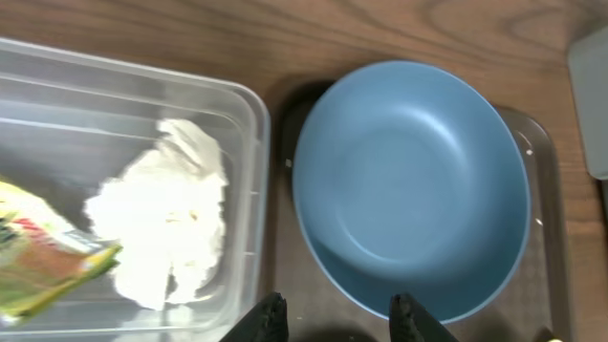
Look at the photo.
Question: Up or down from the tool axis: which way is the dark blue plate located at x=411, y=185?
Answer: down

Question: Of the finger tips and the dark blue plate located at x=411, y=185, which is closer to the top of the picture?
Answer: the dark blue plate located at x=411, y=185

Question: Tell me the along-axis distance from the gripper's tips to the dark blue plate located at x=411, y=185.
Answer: around 20.8 centimetres

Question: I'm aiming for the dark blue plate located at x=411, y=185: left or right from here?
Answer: right

